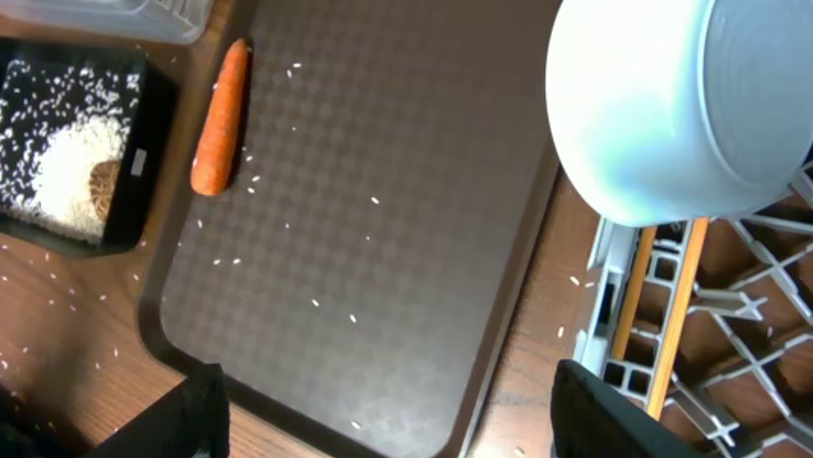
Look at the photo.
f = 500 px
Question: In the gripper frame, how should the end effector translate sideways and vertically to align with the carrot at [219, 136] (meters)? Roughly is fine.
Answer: Left 0.14 m, down 0.03 m

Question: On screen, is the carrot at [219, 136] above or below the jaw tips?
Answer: Above

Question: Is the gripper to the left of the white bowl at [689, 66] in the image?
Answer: Yes

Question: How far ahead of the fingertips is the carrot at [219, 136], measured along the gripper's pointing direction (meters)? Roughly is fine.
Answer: 0.32 m

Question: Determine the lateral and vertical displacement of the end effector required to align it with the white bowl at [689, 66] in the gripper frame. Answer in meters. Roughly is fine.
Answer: Right 0.10 m, up 0.05 m

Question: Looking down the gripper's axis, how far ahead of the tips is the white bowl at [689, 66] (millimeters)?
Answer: 95 mm

